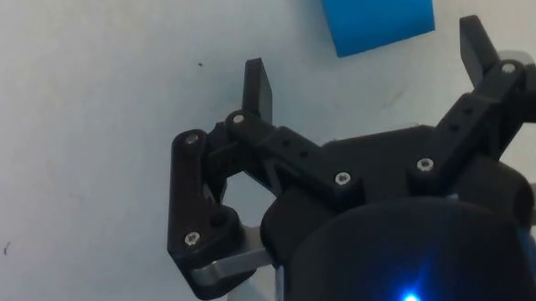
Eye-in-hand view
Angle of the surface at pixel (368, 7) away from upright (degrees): 89°
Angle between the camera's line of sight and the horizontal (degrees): 49°
